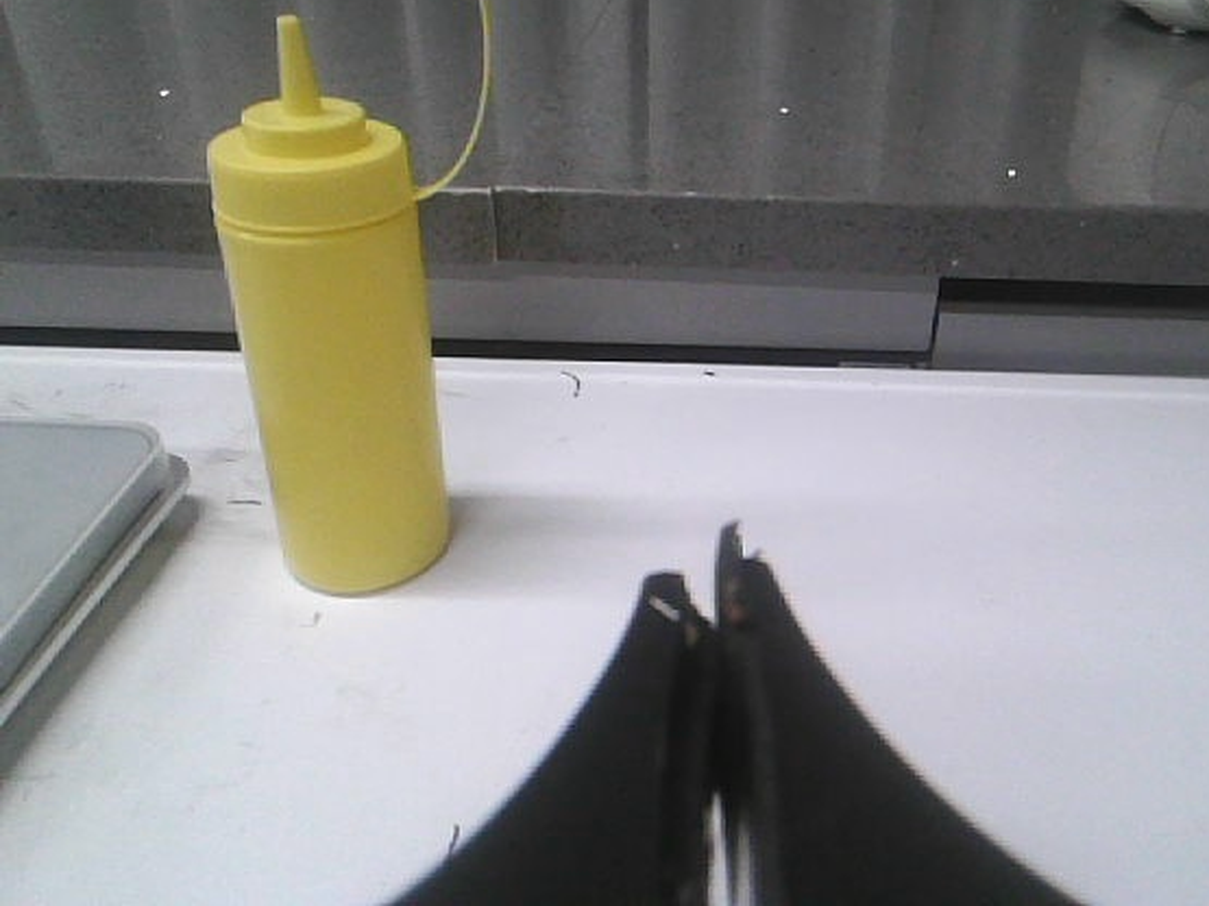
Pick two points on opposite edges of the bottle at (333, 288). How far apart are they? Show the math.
Physical size: about 17.5 cm
Endpoints: (307, 584), (350, 100)
Size in pixels = sqrt((350 - 307)^2 + (584 - 100)^2) = 486 px
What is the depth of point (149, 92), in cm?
66.1
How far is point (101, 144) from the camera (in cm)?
56.4
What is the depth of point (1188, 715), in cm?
35.4
